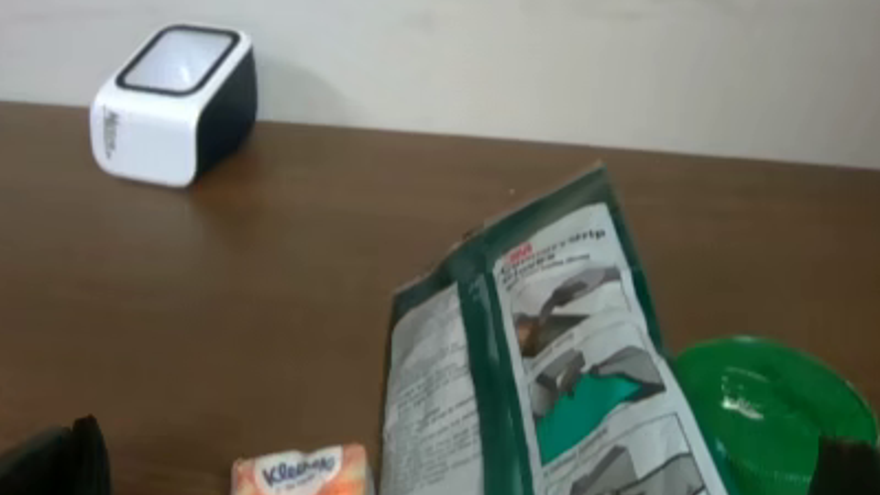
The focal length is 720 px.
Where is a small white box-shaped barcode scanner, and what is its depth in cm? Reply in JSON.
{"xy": [177, 104], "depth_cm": 50.8}
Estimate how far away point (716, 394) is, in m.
0.241
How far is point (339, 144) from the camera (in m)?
0.608
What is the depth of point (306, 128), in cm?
63.4
